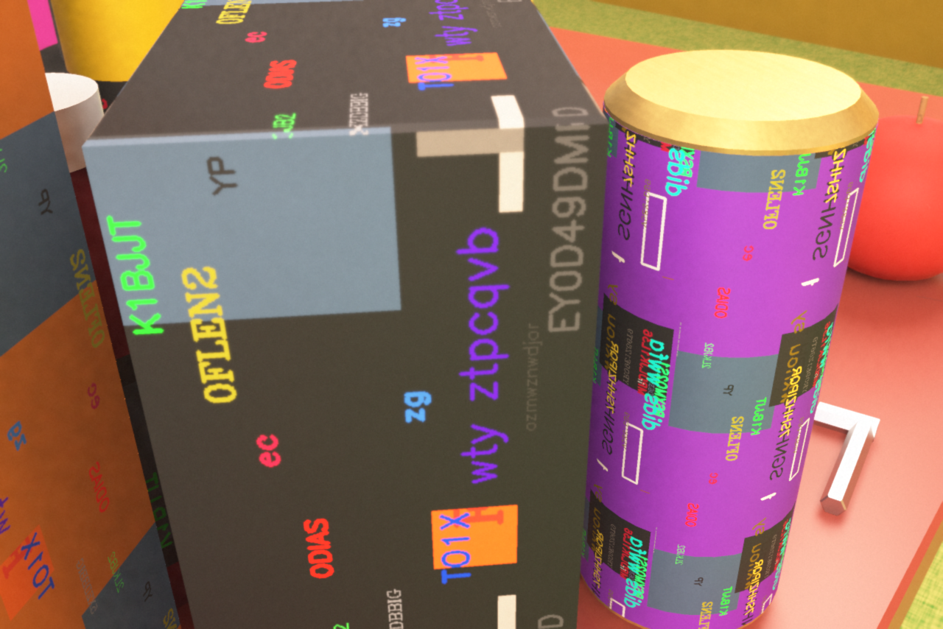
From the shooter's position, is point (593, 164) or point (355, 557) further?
point (355, 557)

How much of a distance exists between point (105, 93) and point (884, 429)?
1.032ft

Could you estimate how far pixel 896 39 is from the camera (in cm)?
345.6

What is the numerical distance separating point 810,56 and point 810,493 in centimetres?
359.2

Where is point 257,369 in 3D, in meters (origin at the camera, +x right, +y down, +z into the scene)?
(-0.027, 0.007, 0.121)

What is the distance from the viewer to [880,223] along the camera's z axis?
0.360m

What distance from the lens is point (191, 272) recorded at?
11.3 centimetres

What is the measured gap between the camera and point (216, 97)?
0.116m

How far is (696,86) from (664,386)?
0.200ft

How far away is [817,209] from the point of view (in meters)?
0.177

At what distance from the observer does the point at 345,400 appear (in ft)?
0.410

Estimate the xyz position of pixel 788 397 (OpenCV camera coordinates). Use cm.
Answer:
(6.6, 1.7, 20.0)

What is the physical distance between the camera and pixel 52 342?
0.500 feet

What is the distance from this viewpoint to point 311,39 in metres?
0.138

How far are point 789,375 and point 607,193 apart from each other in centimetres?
5.3

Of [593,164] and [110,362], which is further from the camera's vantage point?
[110,362]

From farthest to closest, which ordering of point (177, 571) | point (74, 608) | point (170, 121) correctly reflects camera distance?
point (177, 571), point (74, 608), point (170, 121)
